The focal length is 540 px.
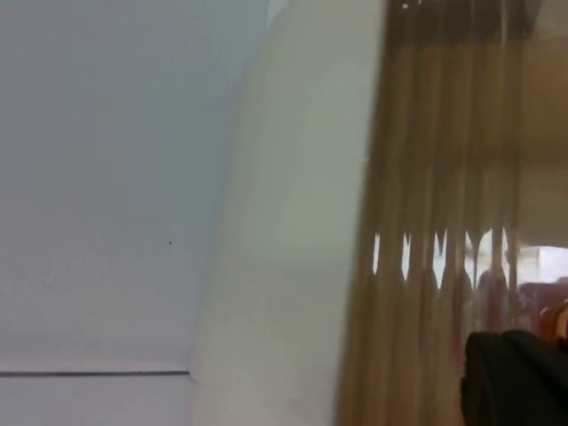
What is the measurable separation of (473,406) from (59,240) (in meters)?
0.351

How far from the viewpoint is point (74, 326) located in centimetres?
41.0

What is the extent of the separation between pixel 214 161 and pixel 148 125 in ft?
0.280

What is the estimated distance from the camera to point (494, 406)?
0.302ft

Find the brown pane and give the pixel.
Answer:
(435,177)

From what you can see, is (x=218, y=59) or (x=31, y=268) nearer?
(x=31, y=268)

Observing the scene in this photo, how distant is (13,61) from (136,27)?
117mm

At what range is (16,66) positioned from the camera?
0.372 metres

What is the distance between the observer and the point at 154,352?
47.4 cm

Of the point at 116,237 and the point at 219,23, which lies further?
the point at 219,23

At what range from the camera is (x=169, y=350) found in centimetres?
48.6

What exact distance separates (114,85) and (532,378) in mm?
411

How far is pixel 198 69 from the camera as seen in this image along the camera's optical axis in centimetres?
51.6

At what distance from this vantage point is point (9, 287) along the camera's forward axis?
14.55 inches

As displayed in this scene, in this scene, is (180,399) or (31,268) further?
(180,399)

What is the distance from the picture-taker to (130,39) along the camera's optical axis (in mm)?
451

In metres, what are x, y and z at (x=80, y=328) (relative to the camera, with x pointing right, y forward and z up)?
(-0.156, 0.414, -0.080)

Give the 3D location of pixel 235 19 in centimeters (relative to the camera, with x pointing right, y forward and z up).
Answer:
(-5.3, 55.9, 20.7)
